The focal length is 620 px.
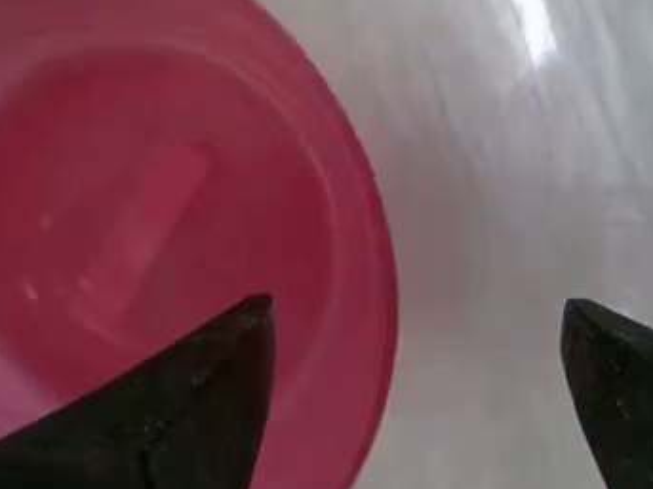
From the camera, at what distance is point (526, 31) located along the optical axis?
0.130m

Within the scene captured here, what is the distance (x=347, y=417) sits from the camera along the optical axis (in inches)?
5.82

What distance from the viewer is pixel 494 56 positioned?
13.2cm

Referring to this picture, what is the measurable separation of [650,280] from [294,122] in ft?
0.288

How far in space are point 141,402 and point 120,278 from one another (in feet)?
0.278

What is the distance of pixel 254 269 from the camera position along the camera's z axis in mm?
145

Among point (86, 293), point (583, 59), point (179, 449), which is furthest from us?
point (86, 293)

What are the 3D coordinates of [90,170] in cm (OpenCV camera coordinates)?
(-5.5, -1.7, 14.6)

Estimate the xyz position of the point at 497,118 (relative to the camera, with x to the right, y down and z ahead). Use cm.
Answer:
(3.8, -2.8, 13.5)

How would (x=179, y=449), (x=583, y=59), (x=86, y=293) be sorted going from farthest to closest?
(x=86, y=293), (x=583, y=59), (x=179, y=449)

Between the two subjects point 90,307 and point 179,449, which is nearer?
point 179,449

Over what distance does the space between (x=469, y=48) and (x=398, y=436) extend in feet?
0.303

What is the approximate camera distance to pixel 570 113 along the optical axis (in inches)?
5.20

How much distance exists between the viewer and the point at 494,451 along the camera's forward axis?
14.9 centimetres

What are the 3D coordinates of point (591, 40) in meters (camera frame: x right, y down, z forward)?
(0.057, -0.044, 0.129)

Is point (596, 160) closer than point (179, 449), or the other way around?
point (179, 449)

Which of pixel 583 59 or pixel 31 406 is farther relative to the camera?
pixel 31 406

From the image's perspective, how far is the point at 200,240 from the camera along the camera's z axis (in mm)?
145

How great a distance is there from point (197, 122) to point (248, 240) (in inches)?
1.15

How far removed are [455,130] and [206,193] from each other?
0.058 meters

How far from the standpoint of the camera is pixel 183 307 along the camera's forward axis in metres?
0.148

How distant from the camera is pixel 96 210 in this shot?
0.148m

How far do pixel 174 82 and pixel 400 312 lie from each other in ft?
0.242
